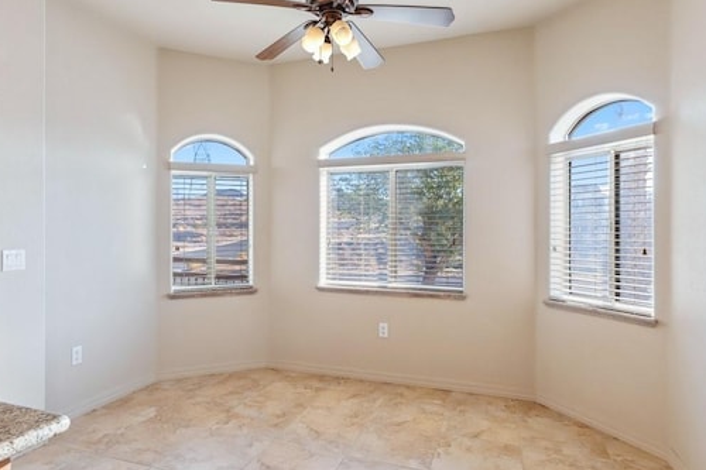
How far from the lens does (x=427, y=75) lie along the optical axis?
148 inches

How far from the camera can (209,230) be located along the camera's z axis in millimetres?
4111

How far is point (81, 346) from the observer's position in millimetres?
3188

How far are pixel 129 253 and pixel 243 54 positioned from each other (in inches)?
77.7

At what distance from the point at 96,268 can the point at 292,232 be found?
64.3 inches

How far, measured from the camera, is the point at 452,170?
377 centimetres

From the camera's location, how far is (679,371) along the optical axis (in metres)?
2.50

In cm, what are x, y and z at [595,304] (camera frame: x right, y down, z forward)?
(164, 47, 310)

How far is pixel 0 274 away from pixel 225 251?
189cm

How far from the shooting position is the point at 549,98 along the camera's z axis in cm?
335

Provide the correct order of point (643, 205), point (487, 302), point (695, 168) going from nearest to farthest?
1. point (695, 168)
2. point (643, 205)
3. point (487, 302)

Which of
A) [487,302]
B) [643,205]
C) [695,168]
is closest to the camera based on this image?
[695,168]

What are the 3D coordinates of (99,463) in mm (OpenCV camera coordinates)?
(-1418, 1277, 2488)

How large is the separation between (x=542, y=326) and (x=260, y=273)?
247cm

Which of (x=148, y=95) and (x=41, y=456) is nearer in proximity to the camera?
(x=41, y=456)

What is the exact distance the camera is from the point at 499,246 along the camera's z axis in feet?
11.8

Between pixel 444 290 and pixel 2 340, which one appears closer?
pixel 2 340

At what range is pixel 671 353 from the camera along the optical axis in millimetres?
2606

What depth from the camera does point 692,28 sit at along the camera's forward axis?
7.70 ft

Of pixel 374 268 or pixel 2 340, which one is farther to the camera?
pixel 374 268

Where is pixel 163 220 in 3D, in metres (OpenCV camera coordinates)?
(-1.67, -0.13, 3.90)

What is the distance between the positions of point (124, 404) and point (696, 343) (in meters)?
3.66

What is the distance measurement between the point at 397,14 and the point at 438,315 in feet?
7.64
